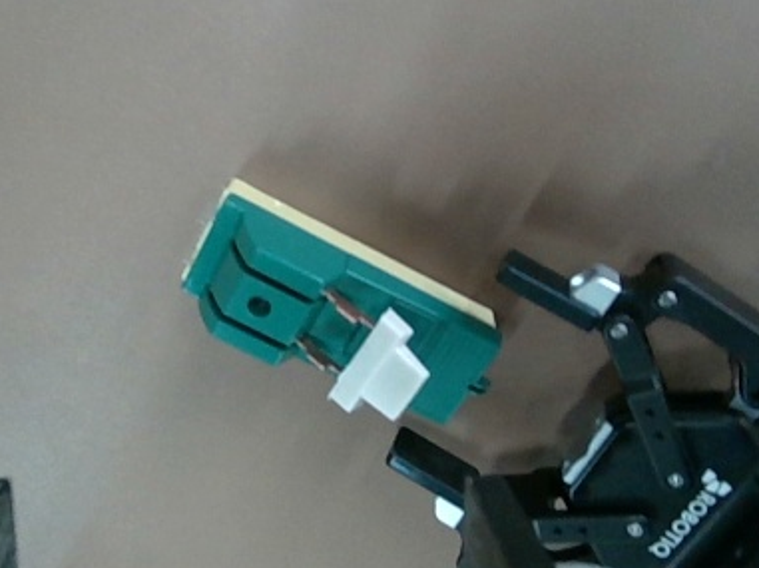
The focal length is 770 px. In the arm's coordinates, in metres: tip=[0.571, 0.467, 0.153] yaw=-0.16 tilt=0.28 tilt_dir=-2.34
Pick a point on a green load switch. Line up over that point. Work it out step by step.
Green load switch: pixel (287, 287)
Spot straight below the gripper: (307, 285)
Error right in the image ~ -0.008 m
Error up in the image ~ -0.003 m
Image right, in the arm's axes = (cos(yaw), sin(yaw)) = (cos(-0.16), sin(-0.16)) = (0.987, -0.159)
Image up, in the arm's axes = (-sin(yaw), cos(yaw)) = (0.159, 0.987)
Move = error right * image right + error up * image up = -0.008 * (0.987, -0.159) + (-0.003) * (0.159, 0.987) = (-0.008, -0.002) m
Goal = tip + move = (0.571, 0.467) + (-0.008, -0.002) = (0.563, 0.465) m
Length of the move = sqrt((-0.008)**2 + (-0.002)**2) = 0.008 m
Lined up already (within 0.02 m)? 0.008 < 0.02, so yes
